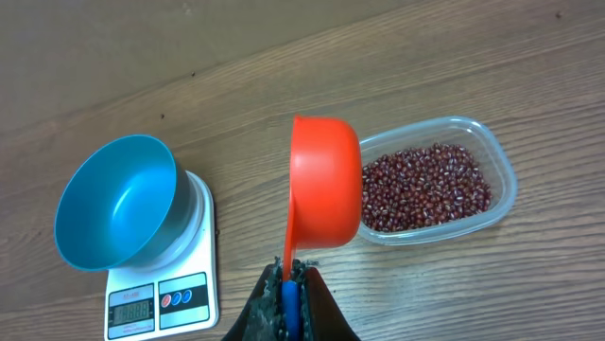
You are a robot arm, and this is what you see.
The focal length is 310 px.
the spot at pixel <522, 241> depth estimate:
319 mm
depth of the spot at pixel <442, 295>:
317 mm
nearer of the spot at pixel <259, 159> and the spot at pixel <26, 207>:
The spot at pixel <259, 159>
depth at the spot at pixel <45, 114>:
621 mm
